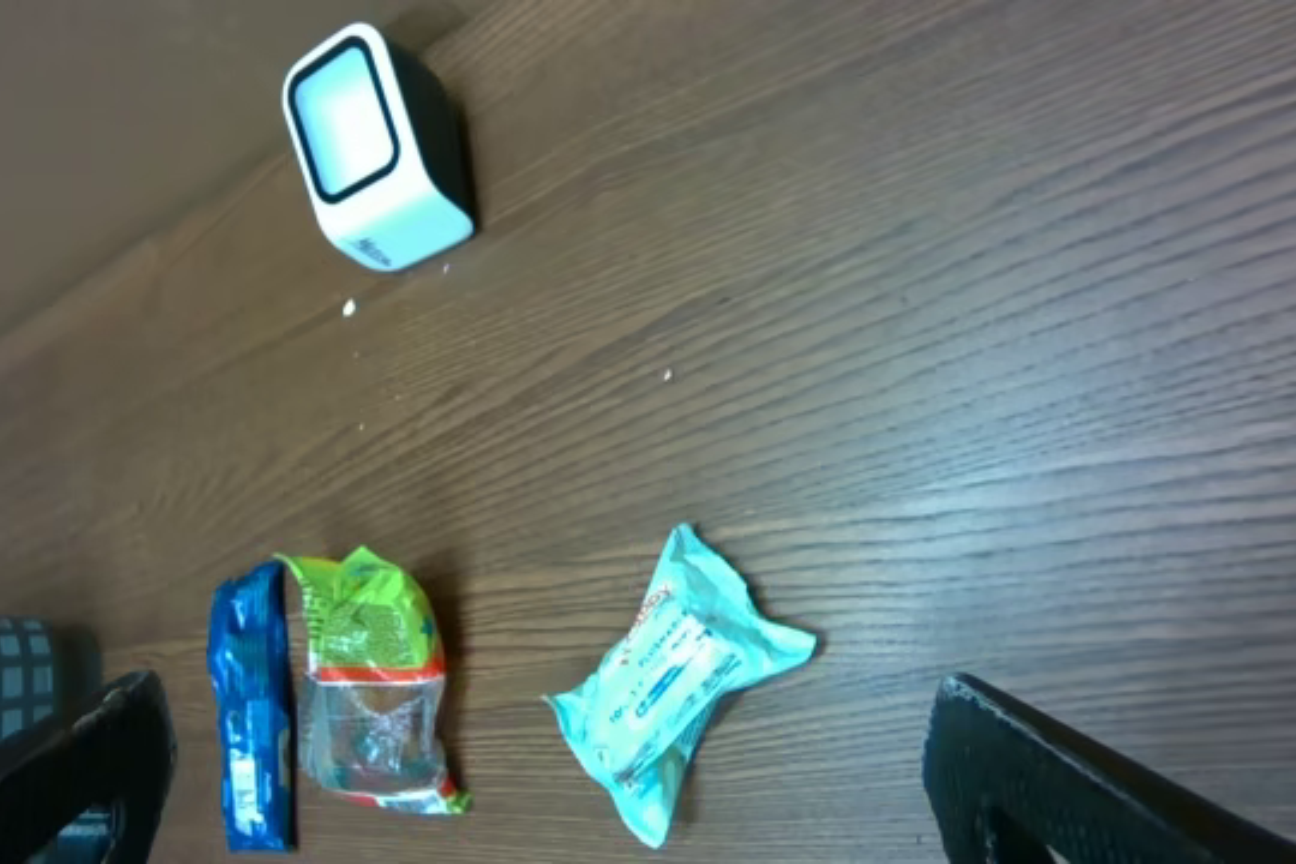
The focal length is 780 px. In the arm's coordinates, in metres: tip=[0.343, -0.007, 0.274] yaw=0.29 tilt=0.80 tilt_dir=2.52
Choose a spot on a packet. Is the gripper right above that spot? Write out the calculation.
Packet: pixel (699, 649)
Going straight down, the gripper lands at: (901, 609)
Offset right in the image ≈ -0.077 m
Offset up in the image ≈ -0.018 m
Image right, in the arm's axes = (cos(yaw), sin(yaw)) = (cos(0.29), sin(0.29)) = (0.958, 0.286)
Image up, in the arm's axes = (-sin(yaw), cos(yaw)) = (-0.286, 0.958)
Move = offset right × image right + offset up × image up = -0.077 × (0.958, 0.286) + (-0.018) × (-0.286, 0.958) = (-0.069, -0.039) m
Goal = tip + move = (0.343, -0.007) + (-0.069, -0.039) = (0.274, -0.046) m
Distance to move = √((-0.069)² + (-0.039)²) = 0.079 m
Lined up (within 0.02 m)? 0.079 ≥ 0.02, so no
